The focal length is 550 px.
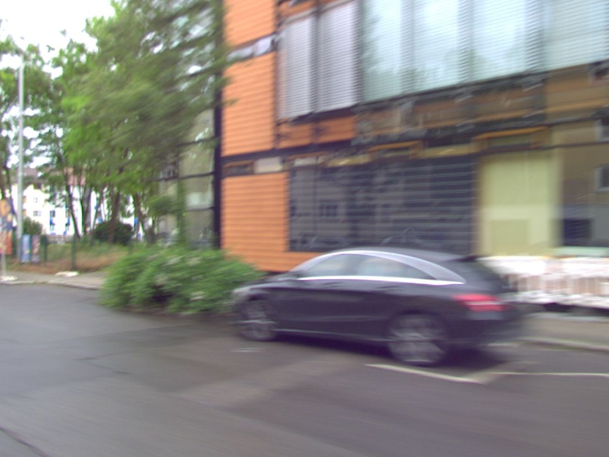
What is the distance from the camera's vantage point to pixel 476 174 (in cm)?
1133

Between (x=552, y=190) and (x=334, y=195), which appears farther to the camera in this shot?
(x=334, y=195)

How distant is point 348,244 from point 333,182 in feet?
5.19

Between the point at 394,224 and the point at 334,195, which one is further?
the point at 334,195

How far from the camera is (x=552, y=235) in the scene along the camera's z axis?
1049 cm

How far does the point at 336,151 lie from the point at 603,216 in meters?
6.11

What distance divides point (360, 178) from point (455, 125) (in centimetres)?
268

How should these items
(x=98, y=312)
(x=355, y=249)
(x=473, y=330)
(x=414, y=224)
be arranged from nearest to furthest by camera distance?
(x=473, y=330)
(x=414, y=224)
(x=355, y=249)
(x=98, y=312)

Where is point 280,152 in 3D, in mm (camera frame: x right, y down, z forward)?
(-652, -2007, 14999)

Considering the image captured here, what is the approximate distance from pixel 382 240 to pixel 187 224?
4501 mm

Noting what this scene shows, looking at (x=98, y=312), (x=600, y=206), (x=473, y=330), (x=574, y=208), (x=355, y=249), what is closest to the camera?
(x=473, y=330)

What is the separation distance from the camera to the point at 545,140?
34.1 feet

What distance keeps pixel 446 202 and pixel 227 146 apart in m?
7.45

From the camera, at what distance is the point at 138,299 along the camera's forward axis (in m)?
11.1

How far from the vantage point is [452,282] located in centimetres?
666

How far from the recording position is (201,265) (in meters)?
11.6

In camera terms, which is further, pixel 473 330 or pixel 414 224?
pixel 414 224

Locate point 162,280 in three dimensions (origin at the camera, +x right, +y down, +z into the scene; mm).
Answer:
(-2928, 1049, 11433)

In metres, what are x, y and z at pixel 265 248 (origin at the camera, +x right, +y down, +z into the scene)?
(-1.08, 0.54, 15.43)

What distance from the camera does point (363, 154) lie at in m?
13.2

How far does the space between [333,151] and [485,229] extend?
426 cm

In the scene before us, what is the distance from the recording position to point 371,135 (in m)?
12.8

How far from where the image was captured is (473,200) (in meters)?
11.3
